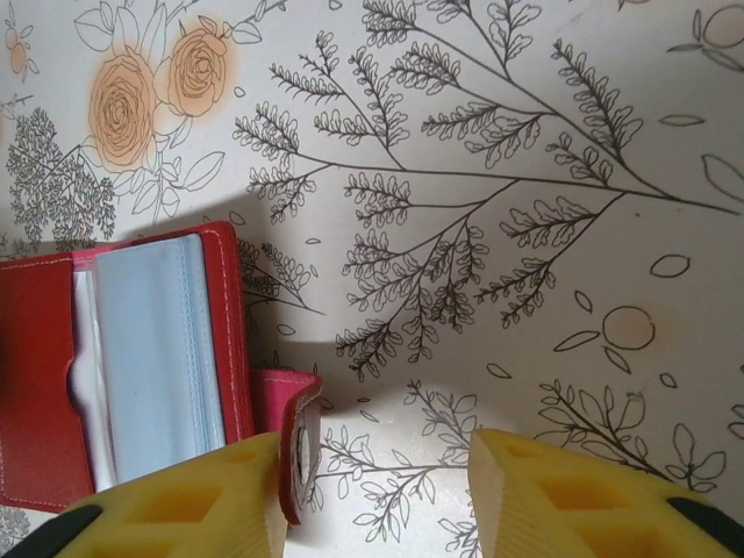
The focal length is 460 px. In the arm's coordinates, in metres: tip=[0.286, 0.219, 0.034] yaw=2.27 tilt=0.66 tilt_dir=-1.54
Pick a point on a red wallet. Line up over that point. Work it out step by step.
Red wallet: pixel (44, 464)
Where the gripper would land: (424, 419)
Gap right in the picture ≈ -0.155 m
Gap up in the picture ≈ -0.040 m
Picture right, in the arm's axes = (cos(yaw), sin(yaw)) = (cos(2.27), sin(2.27)) = (-0.644, 0.765)
Picture up, in the arm's axes = (-sin(yaw), cos(yaw)) = (-0.765, -0.644)
Move = gap right × picture right + gap up × picture up = -0.155 × (-0.644, 0.765) + (-0.040) × (-0.765, -0.644) = (0.130, -0.093) m
Goal = tip + move = (0.286, 0.219) + (0.130, -0.093) = (0.416, 0.126) m
Distance to move = √(0.130² + (-0.093)²) = 0.160 m
Lined up to begin with (within 0.02 m)? 0.160 ≥ 0.02, so no
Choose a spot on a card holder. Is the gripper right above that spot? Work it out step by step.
Card holder: pixel (151, 285)
Where the gripper would land: (424, 419)
Gap right in the picture ≈ -0.072 m
Gap up in the picture ≈ 0.033 m
Picture right, in the arm's axes = (cos(yaw), sin(yaw)) = (cos(2.27), sin(2.27)) = (-0.644, 0.765)
Picture up, in the arm's axes = (-sin(yaw), cos(yaw)) = (-0.765, -0.644)
Move = gap right × picture right + gap up × picture up = -0.072 × (-0.644, 0.765) + 0.033 × (-0.765, -0.644) = (0.021, -0.076) m
Goal = tip + move = (0.286, 0.219) + (0.021, -0.076) = (0.307, 0.143) m
Distance to move = √(0.021² + (-0.076)²) = 0.079 m
Lined up (within 0.02 m)? 0.079 ≥ 0.02, so no
